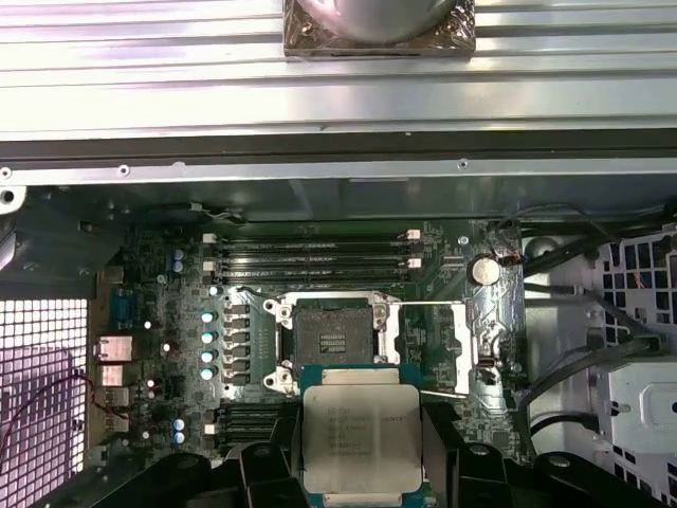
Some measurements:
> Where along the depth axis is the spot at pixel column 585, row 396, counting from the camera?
About 31.8 cm.
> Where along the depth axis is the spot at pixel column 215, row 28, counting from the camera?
About 35.9 cm.
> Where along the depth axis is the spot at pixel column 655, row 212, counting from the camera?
About 29.1 cm.
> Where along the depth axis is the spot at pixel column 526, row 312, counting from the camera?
About 32.4 cm.
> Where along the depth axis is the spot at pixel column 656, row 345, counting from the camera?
About 24.7 cm.
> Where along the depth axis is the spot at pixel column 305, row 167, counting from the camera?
About 17.0 cm.
